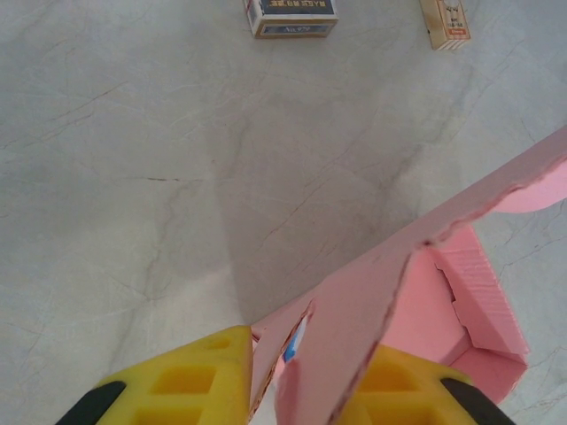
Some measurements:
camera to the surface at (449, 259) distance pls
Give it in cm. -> 24.0
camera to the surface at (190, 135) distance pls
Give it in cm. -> 21.4
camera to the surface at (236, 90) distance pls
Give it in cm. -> 22.8
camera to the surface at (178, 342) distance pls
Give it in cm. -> 19.4
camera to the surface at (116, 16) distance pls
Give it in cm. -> 20.9
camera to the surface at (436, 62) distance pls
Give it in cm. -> 28.9
